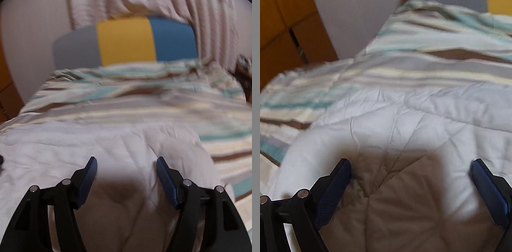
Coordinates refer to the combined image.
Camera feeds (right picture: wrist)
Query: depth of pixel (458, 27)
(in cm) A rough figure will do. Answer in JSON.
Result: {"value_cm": 43}
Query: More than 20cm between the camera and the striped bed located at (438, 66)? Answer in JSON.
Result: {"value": true}
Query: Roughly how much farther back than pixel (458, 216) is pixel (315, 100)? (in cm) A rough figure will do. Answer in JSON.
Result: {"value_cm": 22}
